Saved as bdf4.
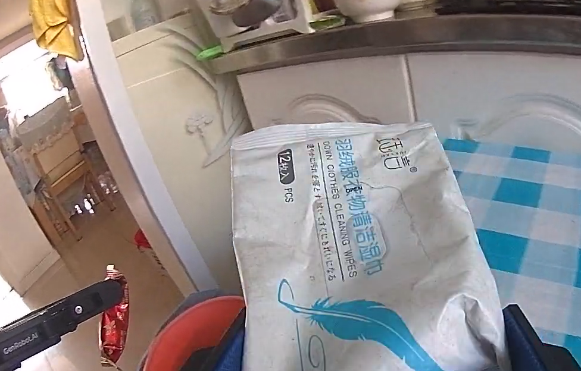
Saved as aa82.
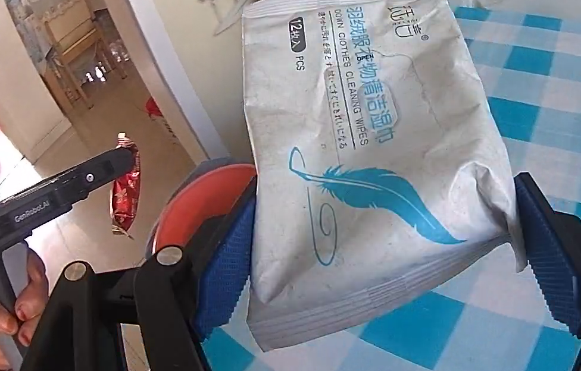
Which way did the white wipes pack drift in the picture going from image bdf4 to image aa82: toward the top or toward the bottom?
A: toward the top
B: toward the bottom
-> A
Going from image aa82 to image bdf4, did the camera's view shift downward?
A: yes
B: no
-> B
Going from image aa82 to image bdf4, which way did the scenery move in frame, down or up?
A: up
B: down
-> B
